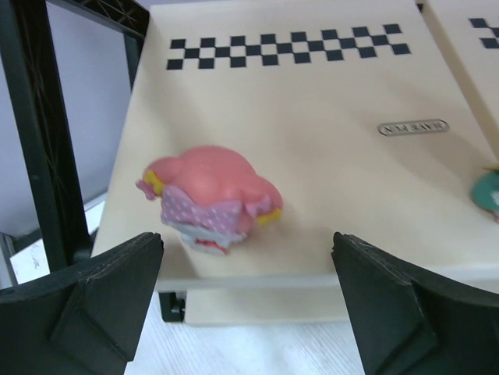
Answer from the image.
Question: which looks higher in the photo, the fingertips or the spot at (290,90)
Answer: In the photo, the spot at (290,90) appears higher than the fingertips.

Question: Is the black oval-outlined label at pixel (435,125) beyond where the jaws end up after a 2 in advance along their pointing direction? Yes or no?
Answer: yes

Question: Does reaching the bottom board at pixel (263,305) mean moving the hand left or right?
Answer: For the bottom board at pixel (263,305), it's right.

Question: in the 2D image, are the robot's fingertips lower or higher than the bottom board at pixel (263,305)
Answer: The robot's fingertips are higher in the 2D image.

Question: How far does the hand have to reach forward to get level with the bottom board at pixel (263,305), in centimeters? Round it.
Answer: 4 cm or so.

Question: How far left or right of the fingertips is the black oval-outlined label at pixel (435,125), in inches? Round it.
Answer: 5 in right.

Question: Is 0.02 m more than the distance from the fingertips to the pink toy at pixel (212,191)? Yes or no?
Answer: no

